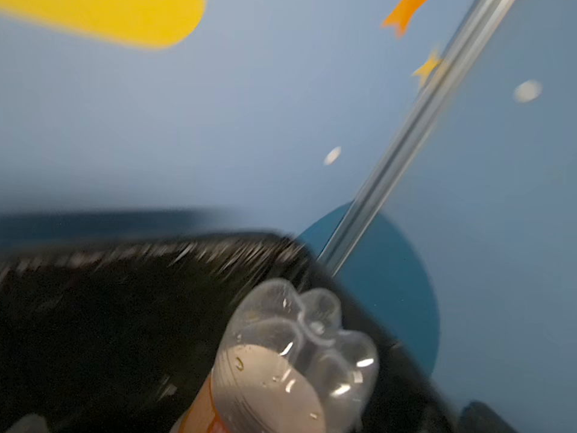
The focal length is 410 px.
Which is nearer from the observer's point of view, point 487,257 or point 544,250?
point 544,250

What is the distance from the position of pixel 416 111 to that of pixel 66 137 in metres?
0.512

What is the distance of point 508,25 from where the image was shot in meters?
0.568

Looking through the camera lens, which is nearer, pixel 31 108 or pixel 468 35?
pixel 31 108

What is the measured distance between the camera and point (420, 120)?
63.8 cm

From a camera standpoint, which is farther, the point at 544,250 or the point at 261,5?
the point at 544,250

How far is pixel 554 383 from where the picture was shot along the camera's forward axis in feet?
2.002

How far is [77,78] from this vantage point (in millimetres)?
250

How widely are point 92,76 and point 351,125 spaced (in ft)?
1.165

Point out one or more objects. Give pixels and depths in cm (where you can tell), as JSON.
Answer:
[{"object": "bin", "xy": [82, 262], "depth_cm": 25.7}, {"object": "orange-labelled plastic bottle", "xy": [271, 400]}]

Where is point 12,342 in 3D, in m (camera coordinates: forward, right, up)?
(0.244, -0.176, -0.074)

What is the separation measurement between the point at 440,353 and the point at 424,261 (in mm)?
140

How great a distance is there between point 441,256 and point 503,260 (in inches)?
3.38

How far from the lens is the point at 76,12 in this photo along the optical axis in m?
0.225

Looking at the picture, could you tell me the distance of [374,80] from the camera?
1.666ft

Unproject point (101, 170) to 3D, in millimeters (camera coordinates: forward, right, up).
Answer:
(310, -152, 34)

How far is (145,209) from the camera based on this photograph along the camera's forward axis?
14.81 inches

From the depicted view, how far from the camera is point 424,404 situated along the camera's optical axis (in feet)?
1.040
